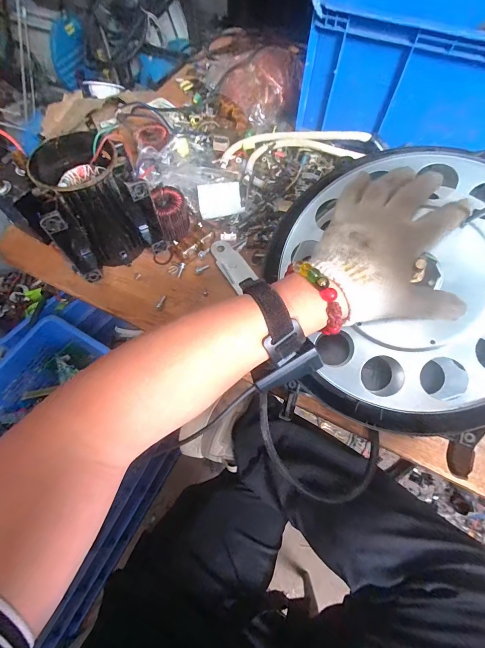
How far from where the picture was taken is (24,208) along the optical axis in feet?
1.372

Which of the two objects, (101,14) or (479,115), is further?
(101,14)

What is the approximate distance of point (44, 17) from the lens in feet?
4.254

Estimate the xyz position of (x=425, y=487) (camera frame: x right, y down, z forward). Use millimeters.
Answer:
(585, 522, 987)

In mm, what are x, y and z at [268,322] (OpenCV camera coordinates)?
(22, -1, 252)

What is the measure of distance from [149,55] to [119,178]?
1228 mm

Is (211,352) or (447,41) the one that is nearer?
(211,352)

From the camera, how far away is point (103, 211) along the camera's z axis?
37.8 cm

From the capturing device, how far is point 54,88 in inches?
58.36

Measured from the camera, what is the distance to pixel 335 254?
0.929ft

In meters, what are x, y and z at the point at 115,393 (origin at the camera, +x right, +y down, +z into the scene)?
(-0.090, 0.049, 0.218)

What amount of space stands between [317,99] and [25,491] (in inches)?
24.89

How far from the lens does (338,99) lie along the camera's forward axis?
20.27 inches

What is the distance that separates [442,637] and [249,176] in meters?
0.620

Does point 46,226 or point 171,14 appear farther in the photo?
point 171,14

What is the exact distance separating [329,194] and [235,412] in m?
0.352

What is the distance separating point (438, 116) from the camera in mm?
456

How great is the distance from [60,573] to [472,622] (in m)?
0.381

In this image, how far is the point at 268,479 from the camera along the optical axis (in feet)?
1.517

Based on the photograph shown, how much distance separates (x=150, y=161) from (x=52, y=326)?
57.0cm

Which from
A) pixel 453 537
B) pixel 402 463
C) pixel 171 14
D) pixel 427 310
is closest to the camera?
pixel 427 310

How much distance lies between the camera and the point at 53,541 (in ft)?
0.596

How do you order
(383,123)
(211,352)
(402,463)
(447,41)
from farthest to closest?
(402,463)
(383,123)
(447,41)
(211,352)
